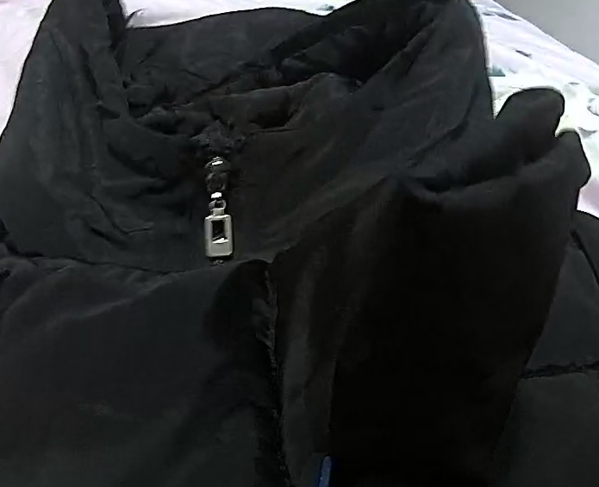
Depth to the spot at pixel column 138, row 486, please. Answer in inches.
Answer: Approximately 4.8 in.
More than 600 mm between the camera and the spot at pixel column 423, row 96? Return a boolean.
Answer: false
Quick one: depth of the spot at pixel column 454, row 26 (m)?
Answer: It's 0.268 m away.
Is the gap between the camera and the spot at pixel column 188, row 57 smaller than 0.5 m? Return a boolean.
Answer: true
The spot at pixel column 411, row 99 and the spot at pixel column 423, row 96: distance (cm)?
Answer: About 0.6 cm, straight-line.
